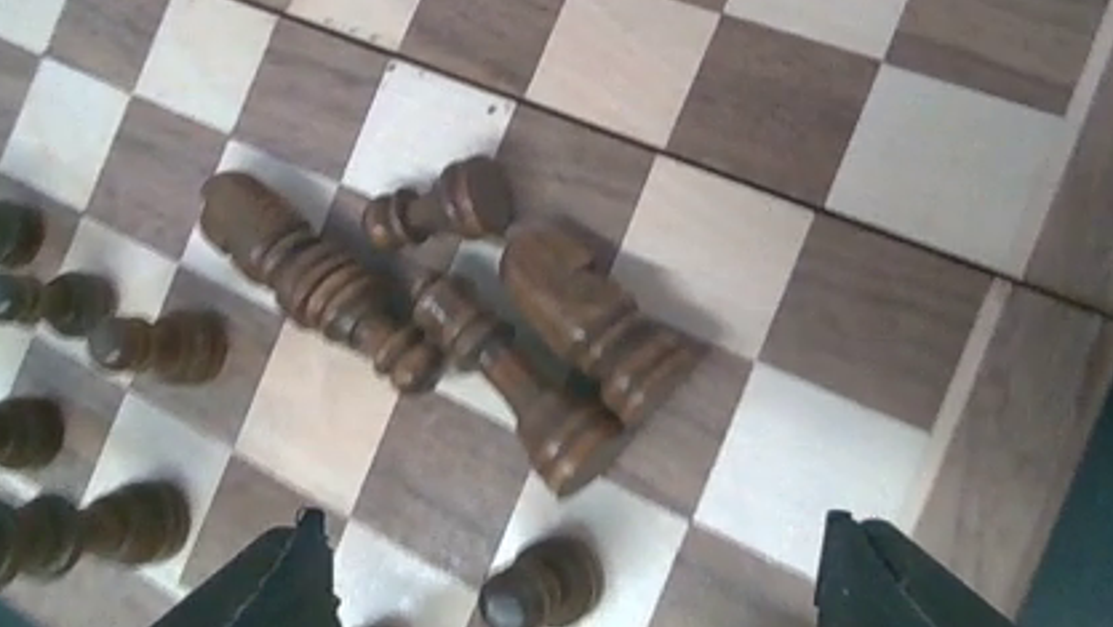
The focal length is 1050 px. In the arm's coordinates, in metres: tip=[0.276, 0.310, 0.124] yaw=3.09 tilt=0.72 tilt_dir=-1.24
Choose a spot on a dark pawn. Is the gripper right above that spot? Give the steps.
Dark pawn: at (553, 582)
Spot straight below the gripper: (739, 509)
Gap right in the image ~ -0.028 m
Gap up in the image ~ -0.010 m
Image right, in the arm's axes = (cos(yaw), sin(yaw)) = (cos(3.09), sin(3.09)) = (-0.999, 0.052)
Image up, in the arm's axes = (-sin(yaw), cos(yaw)) = (-0.052, -0.999)
Move = gap right * image right + gap up * image up = -0.028 * (-0.999, 0.052) + (-0.010) * (-0.052, -0.999) = (0.028, 0.009) m
Target = tip + move = (0.276, 0.310) + (0.028, 0.009) = (0.304, 0.319) m
Distance to move = sqrt(0.028**2 + 0.009**2) = 0.029 m
Lined up (within 0.02 m)? 0.029 >= 0.02, so no
